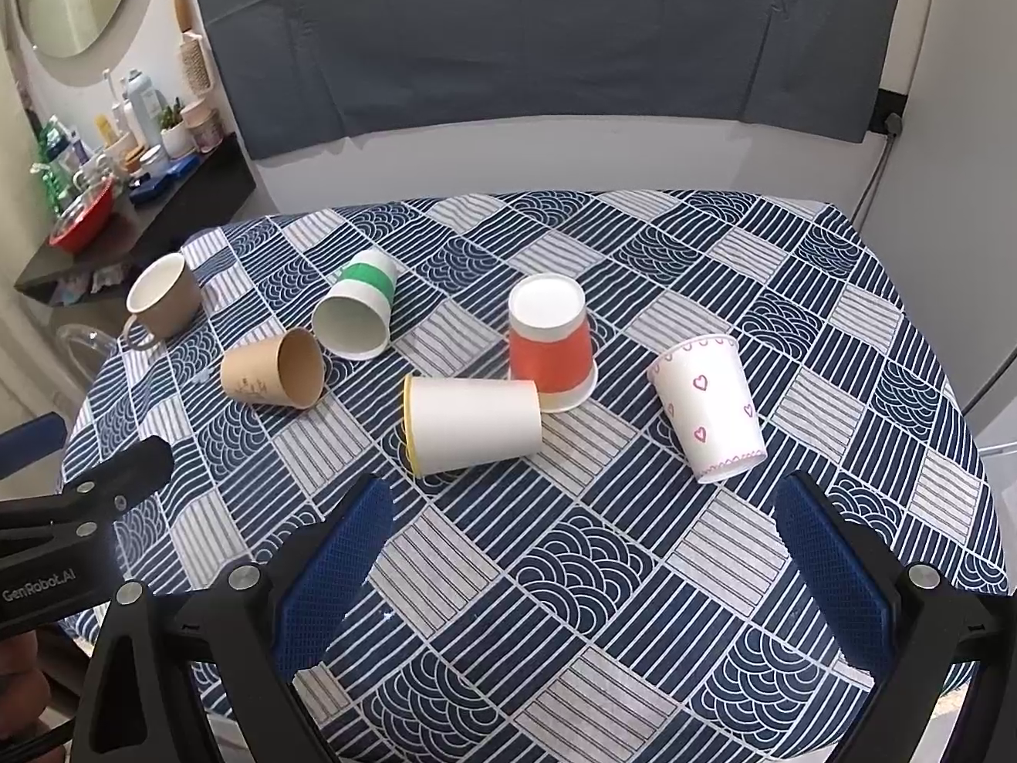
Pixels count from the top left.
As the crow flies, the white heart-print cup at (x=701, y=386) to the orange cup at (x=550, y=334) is 106 millimetres.
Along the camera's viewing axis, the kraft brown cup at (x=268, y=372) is 320 millimetres out.
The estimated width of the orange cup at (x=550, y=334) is 57 millimetres.
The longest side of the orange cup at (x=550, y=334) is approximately 105 millimetres.
